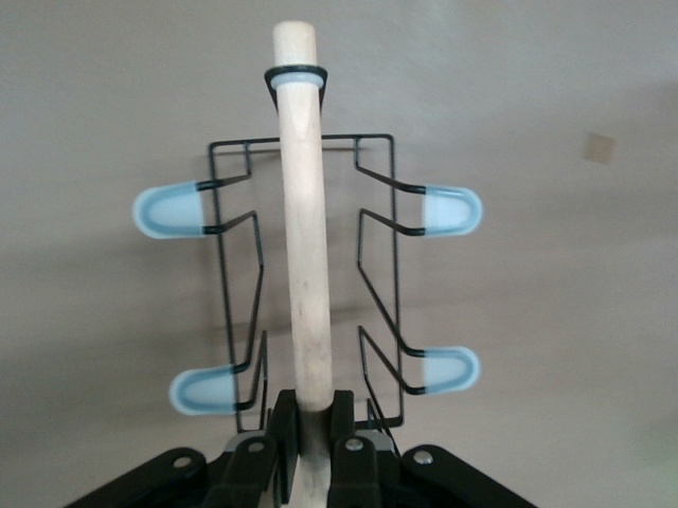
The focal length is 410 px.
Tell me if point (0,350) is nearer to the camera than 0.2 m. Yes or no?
no

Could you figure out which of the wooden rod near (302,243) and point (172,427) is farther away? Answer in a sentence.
Measured from the camera, the farther of the wooden rod near (302,243) and point (172,427) is point (172,427).

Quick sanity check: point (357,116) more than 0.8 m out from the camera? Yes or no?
no

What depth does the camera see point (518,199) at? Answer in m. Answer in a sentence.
From the lens, point (518,199) is about 0.369 m away.

